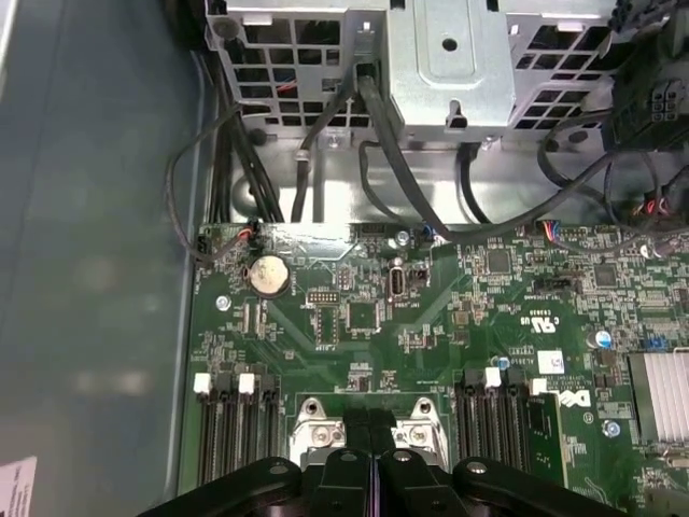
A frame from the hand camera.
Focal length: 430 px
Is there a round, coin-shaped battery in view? Yes, on the left side of the board.
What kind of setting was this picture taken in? Inside an open computer or server chassis
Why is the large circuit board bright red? It isn't red; it's green.
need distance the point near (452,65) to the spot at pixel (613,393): ~0.180 m.
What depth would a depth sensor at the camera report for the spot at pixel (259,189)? ~0.250 m.
